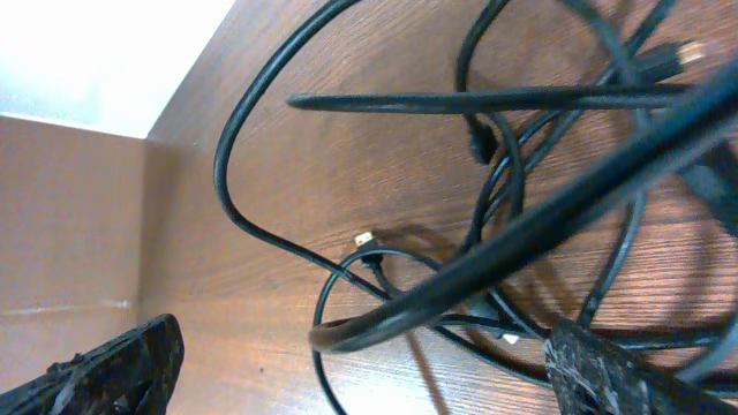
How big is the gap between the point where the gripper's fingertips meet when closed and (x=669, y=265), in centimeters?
13.2

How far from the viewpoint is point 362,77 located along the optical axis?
0.997 feet

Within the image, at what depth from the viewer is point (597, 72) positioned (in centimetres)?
17.2

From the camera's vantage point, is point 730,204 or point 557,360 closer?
point 557,360

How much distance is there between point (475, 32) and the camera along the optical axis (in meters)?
0.225

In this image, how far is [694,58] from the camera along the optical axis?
14.7cm

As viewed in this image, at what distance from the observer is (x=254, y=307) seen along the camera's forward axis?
415mm

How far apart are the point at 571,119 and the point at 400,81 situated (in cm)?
12.7

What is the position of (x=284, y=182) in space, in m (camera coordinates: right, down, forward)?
(-0.084, -0.024, 0.386)

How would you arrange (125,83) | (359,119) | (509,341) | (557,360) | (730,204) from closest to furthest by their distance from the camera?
1. (557,360)
2. (730,204)
3. (509,341)
4. (359,119)
5. (125,83)

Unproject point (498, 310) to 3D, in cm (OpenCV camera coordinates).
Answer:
(6.9, 5.5, 19.4)

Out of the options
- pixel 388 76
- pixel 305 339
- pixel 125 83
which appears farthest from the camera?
pixel 125 83

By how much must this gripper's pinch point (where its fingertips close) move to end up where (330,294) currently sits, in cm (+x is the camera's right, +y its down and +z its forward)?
(-2.9, 3.9, 21.7)

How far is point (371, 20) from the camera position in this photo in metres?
0.301

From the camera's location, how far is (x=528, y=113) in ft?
0.641

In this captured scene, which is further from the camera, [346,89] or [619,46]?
[346,89]

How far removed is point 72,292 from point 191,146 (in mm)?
466

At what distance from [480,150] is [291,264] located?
0.223 meters

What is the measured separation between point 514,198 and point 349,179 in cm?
14.4

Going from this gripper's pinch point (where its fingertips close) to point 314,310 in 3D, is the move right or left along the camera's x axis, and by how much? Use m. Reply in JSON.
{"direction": "left", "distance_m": 0.045}

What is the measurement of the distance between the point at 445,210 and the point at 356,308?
0.357ft

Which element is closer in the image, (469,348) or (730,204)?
(730,204)

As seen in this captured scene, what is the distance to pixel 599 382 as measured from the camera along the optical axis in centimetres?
7.6

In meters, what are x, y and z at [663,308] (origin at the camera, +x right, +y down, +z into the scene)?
(0.119, 0.041, 0.147)

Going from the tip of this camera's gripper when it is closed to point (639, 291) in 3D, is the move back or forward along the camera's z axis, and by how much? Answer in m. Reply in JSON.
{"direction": "forward", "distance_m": 0.059}

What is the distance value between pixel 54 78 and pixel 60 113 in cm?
15.1

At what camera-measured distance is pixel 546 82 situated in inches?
7.49
